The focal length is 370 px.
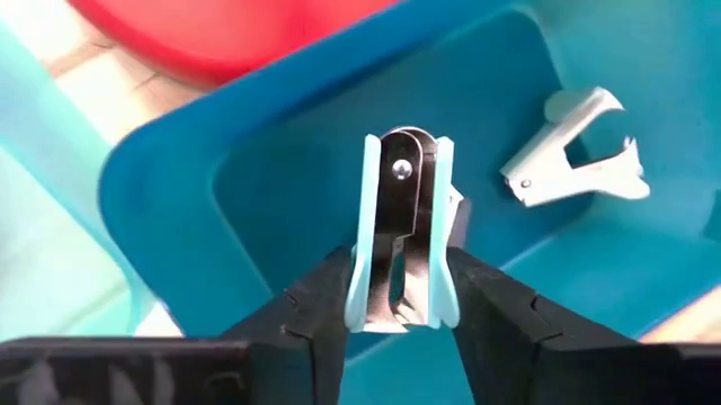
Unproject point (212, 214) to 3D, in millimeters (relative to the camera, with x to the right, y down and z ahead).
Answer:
(-59, 3, 142)

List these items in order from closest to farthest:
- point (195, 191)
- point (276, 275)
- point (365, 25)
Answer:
1. point (365, 25)
2. point (195, 191)
3. point (276, 275)

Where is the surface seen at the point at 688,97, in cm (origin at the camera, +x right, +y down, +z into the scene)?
(12.0, -4.0, 13.3)

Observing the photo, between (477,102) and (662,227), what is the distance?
0.311ft

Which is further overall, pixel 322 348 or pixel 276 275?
pixel 276 275

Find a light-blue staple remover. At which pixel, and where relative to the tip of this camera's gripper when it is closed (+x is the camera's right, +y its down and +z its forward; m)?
(402,230), offset (0.000, -0.013, -0.015)

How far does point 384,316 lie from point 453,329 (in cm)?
1.8

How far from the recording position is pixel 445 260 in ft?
0.307

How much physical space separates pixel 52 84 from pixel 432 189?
0.468 ft

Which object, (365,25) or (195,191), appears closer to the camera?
(365,25)

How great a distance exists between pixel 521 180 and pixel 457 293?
0.094 metres

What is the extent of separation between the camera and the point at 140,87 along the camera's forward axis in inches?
5.37

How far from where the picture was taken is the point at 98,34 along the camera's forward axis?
132mm

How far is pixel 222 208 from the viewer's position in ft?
0.488

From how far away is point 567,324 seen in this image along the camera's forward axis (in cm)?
6.2

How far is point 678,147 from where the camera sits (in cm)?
14.4

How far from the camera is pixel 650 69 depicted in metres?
0.138

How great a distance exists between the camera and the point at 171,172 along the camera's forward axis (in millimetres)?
106
